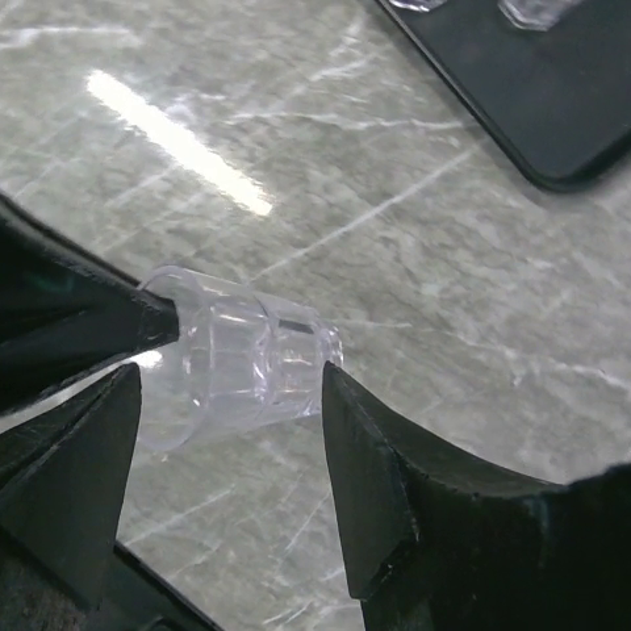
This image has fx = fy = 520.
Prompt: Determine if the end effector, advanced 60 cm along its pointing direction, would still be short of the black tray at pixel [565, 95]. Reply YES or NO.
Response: NO

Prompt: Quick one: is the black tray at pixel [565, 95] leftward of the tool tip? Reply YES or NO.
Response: NO

